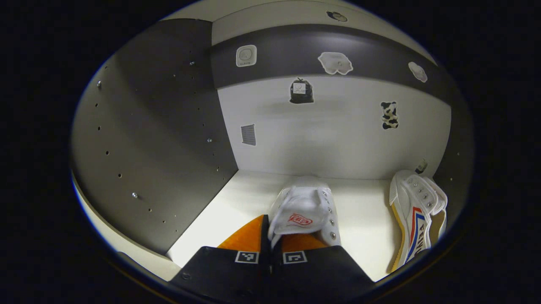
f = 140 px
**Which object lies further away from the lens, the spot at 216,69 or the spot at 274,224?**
The spot at 216,69.

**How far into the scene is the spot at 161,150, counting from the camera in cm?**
13.0 cm.

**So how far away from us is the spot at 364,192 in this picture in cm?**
19.0 cm.

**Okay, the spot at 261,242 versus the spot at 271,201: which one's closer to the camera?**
The spot at 261,242.

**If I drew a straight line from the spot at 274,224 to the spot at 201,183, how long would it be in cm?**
15.3 cm.

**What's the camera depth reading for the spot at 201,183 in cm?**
20.2 cm.

